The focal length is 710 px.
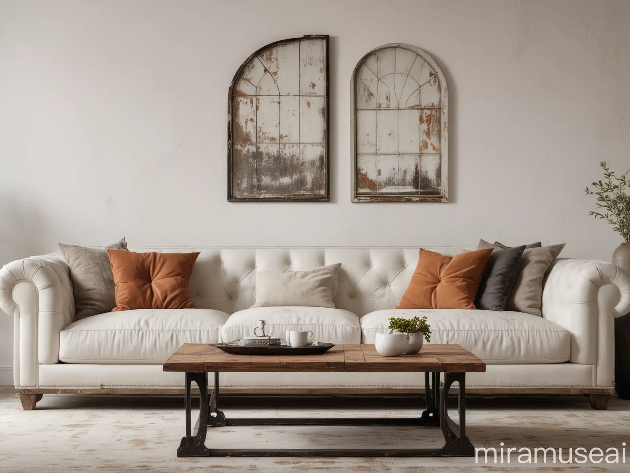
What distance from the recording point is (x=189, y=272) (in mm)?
4118

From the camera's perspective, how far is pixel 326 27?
15.2 ft

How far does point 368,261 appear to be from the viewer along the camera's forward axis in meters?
4.36

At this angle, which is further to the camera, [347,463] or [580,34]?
[580,34]

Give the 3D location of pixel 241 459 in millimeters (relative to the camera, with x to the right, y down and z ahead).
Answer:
(-283, 852, 2701)

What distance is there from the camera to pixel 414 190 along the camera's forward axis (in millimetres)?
4652

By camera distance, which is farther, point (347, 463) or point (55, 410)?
point (55, 410)

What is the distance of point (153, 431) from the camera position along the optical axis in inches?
124

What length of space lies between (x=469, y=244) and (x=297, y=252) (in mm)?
1151

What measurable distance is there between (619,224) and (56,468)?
11.7 feet

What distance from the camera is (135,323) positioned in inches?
140

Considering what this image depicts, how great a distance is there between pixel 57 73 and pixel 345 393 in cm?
282

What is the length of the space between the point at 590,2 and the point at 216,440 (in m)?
3.68

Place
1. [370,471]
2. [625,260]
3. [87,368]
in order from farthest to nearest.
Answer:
[625,260], [87,368], [370,471]

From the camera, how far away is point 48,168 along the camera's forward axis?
15.0 feet

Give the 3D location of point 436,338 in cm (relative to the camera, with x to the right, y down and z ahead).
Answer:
(60, 51, 356)

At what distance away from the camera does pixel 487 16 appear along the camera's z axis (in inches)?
185

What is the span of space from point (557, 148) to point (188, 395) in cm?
311

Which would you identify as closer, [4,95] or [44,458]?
[44,458]

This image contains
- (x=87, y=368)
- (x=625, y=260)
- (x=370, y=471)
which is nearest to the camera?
(x=370, y=471)

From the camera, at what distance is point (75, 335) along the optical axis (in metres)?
3.53

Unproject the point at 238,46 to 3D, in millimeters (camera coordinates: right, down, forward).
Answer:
(-501, -1243, 4632)

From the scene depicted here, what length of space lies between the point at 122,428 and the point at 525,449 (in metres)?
1.74
